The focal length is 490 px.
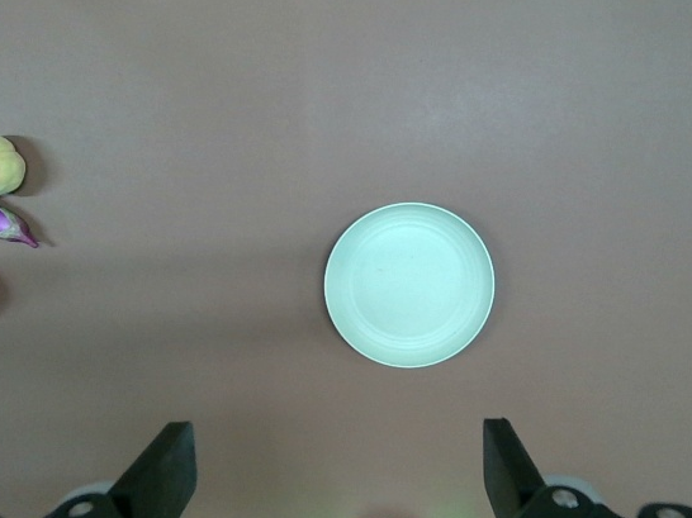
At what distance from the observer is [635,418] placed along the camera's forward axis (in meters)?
0.681

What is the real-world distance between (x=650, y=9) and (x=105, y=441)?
3.147 feet

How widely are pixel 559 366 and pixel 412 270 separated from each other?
0.251 metres

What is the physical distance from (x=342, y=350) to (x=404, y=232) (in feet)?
0.621

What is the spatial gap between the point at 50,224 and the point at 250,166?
0.973 feet

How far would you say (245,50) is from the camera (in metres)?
0.633

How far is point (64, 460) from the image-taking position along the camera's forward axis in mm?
766

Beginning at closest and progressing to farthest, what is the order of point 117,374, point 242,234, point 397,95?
point 397,95 → point 242,234 → point 117,374

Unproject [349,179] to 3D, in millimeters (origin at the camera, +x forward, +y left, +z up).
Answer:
(652, -5, 106)

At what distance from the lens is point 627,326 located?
0.657 m

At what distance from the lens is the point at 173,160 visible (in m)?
0.667

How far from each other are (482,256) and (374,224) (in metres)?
0.149

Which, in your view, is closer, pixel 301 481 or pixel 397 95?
pixel 397 95

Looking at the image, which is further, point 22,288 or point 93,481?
point 93,481

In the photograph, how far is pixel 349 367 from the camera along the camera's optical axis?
701 mm

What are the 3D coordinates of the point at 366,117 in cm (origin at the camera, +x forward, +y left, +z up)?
(63.6, -2.8, 18.5)

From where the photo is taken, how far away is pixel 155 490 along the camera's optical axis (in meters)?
0.125

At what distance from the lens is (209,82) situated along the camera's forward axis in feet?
2.114

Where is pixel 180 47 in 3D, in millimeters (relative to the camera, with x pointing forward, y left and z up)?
(639, 214, 275)

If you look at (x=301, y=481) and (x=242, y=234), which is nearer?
(x=242, y=234)

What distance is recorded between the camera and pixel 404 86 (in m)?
0.625

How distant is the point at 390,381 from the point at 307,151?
342mm

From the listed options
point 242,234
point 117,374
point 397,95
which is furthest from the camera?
point 117,374
